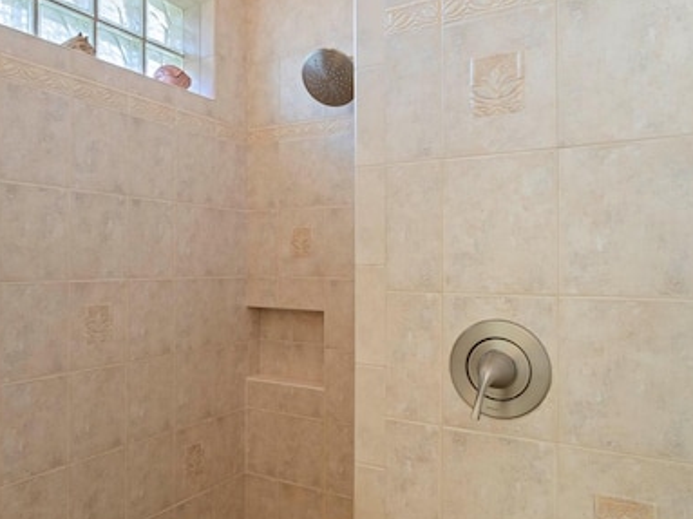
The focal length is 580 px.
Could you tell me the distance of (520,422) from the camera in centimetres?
105

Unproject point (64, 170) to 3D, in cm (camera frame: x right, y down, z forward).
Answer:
(-85, -26, 165)

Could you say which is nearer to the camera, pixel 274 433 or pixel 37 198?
pixel 37 198

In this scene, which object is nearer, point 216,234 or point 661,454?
point 661,454

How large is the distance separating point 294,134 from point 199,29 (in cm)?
57

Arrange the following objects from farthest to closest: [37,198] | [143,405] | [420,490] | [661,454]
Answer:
[143,405], [37,198], [420,490], [661,454]

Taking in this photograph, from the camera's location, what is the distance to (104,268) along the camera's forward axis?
1770 millimetres

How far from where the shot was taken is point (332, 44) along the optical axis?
224 cm

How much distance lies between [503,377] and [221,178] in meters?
1.55

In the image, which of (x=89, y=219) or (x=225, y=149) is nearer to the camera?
(x=89, y=219)

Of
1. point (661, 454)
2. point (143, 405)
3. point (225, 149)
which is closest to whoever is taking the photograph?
point (661, 454)

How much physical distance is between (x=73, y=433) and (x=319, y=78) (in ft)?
4.67

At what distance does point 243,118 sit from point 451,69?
1.45 meters

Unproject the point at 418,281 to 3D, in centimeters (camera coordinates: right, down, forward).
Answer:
(14, 4, 114)

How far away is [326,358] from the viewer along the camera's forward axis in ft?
7.31

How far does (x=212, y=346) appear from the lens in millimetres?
2214

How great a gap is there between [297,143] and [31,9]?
103cm

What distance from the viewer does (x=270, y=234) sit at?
7.75 feet

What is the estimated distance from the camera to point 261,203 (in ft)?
7.82

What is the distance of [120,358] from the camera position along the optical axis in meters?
1.82

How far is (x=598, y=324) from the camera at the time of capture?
100 centimetres

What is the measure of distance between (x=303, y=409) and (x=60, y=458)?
3.02 ft

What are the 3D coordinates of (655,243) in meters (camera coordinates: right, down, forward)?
(0.48, -0.03, 0.96)
